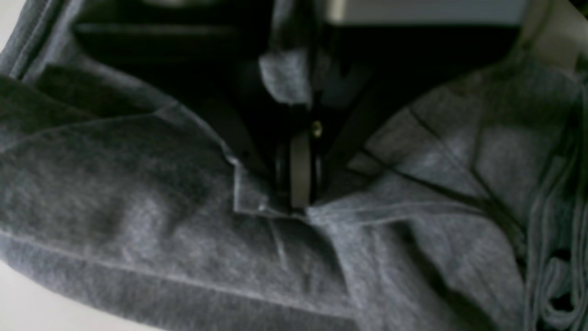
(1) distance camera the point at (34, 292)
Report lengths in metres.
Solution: ~0.112 m
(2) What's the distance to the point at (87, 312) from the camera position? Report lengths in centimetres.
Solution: ~11.2 cm
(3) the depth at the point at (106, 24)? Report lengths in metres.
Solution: ~0.037 m
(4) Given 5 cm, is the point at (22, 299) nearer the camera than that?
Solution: No
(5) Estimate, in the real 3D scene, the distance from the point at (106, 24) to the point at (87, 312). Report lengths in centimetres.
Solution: ~13.4 cm
